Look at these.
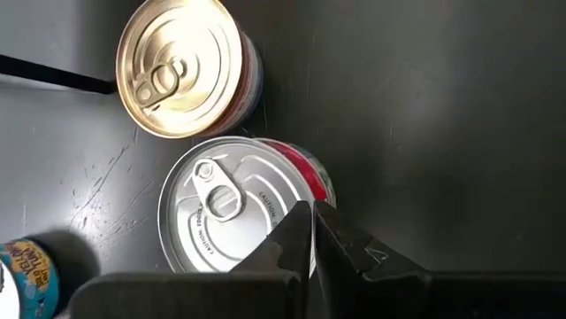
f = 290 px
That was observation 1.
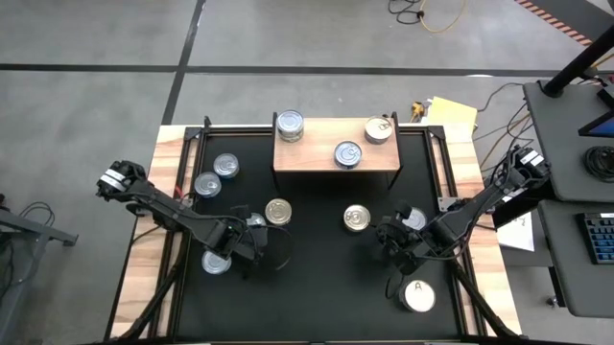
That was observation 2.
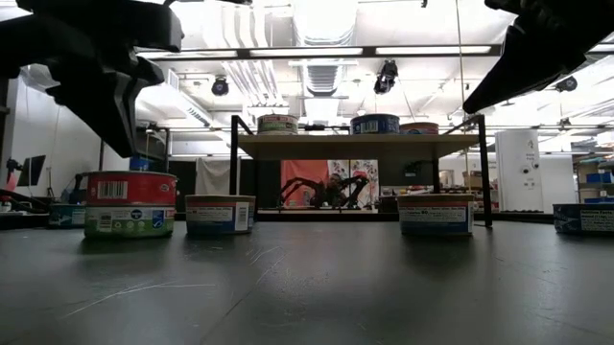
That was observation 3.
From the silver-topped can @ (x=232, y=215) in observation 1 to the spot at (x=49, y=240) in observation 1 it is 24.2 cm.
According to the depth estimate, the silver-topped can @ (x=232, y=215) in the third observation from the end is 12.7 cm from the camera.
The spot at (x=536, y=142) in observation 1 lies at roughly 15.4 cm from the camera.
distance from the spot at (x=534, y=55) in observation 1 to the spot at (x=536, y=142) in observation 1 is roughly 4.7 cm
